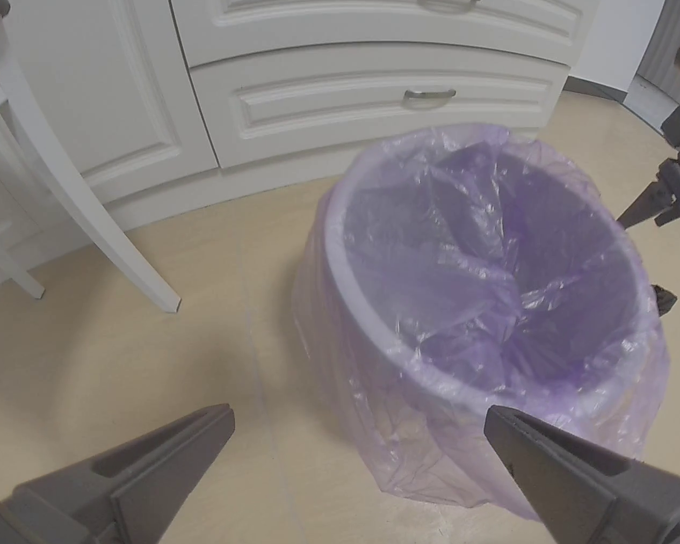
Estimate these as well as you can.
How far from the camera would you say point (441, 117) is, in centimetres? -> About 50.6 cm.
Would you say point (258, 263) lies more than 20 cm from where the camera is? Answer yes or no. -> Yes.
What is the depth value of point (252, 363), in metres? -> About 0.356 m.
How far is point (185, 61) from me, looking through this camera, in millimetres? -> About 305 mm.
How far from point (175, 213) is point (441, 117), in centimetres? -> About 57.1 cm.
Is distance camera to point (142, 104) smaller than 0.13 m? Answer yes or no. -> No.
